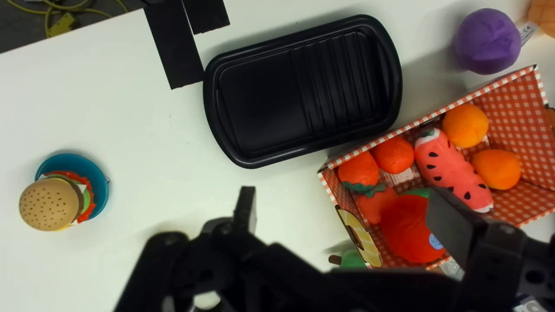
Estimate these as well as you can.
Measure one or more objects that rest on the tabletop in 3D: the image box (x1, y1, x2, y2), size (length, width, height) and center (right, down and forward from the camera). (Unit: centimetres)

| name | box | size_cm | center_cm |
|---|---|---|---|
| purple plush toy | [454, 8, 521, 75] | [7.7, 5.3, 6.5] | [25.9, -14.4, 40.6] |
| black plastic tray | [203, 15, 402, 168] | [25.4, 15.4, 2.7] | [3.5, -8.3, 42.8] |

